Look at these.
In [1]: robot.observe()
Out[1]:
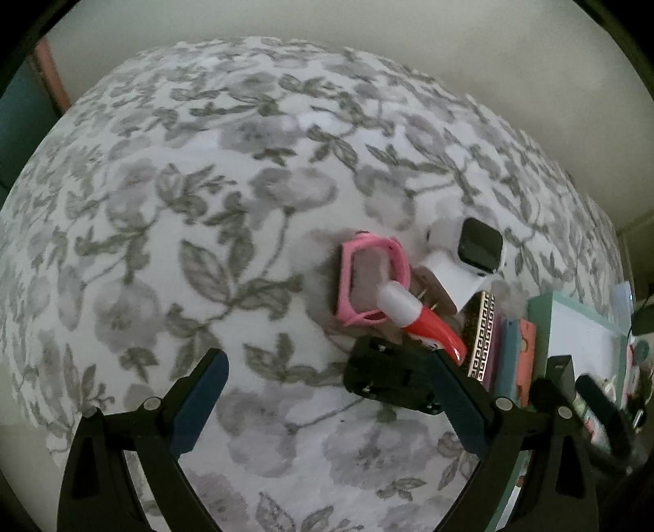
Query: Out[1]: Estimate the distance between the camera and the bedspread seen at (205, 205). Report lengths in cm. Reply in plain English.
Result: As far as I can tell, the bedspread seen at (205, 205) is 16.9 cm from the camera.
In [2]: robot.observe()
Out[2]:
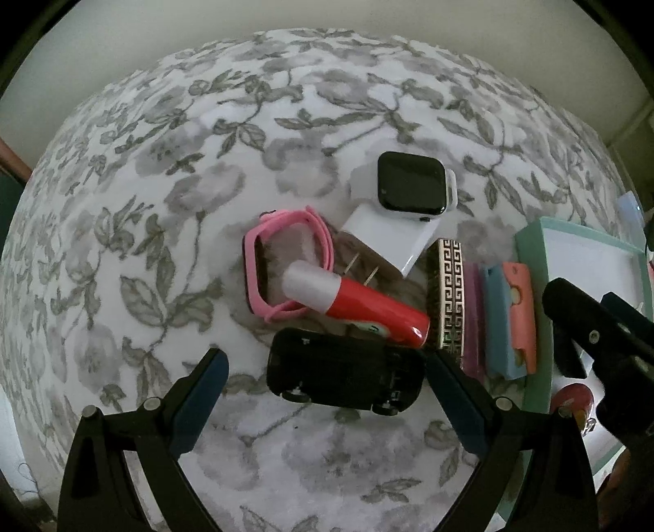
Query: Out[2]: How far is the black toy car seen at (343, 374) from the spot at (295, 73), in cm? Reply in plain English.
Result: The estimated distance from the spot at (295, 73) to the black toy car seen at (343, 374) is 26.8 cm.
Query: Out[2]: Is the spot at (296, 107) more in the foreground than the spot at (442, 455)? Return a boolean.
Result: False
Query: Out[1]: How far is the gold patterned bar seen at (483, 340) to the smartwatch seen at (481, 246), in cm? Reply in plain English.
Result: A string stretched from the gold patterned bar seen at (483, 340) to the smartwatch seen at (481, 246) would measure 6.3 cm.
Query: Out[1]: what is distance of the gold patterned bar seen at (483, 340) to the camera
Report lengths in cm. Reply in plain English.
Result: The gold patterned bar seen at (483, 340) appears at a camera distance of 14.3 cm.
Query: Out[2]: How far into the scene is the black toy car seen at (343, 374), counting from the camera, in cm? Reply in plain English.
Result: Looking through the camera, the black toy car seen at (343, 374) is about 10.5 cm away.
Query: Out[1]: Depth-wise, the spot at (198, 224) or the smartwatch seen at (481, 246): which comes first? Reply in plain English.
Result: The spot at (198, 224) and the smartwatch seen at (481, 246) differ in depth, and the closer of them is the smartwatch seen at (481, 246).
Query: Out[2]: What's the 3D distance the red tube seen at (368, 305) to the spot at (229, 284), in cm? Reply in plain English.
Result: Measured in 3D, the distance from the red tube seen at (368, 305) to the spot at (229, 284) is 8.3 cm.
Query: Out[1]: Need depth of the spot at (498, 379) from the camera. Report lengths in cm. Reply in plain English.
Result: The spot at (498, 379) appears at a camera distance of 14.1 cm.
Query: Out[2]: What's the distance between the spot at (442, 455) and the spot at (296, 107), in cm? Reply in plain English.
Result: The vector from the spot at (442, 455) to the spot at (296, 107) has a length of 27.6 cm.
